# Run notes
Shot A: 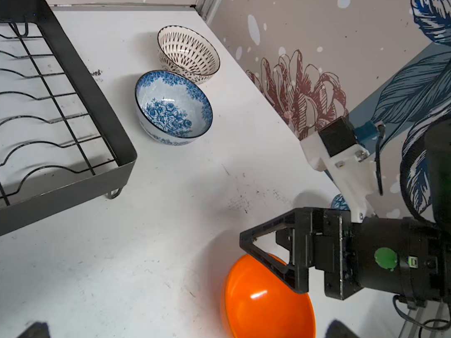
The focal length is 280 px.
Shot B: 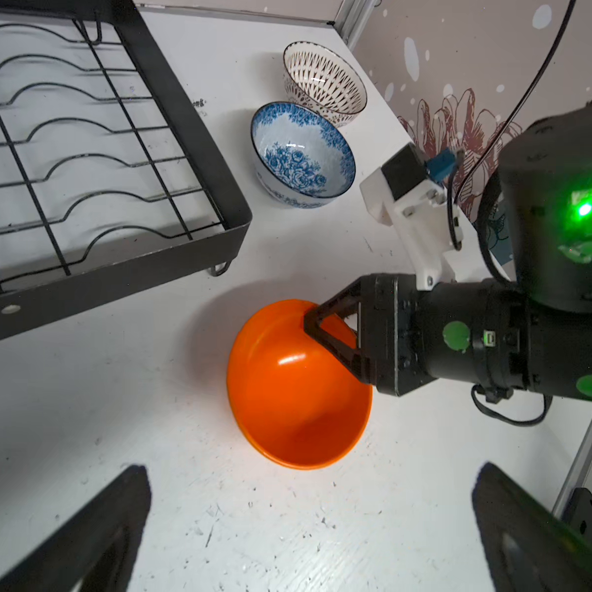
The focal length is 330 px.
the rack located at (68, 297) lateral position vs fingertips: left: 0.148 m
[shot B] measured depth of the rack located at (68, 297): 0.208 m
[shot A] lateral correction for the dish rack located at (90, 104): left
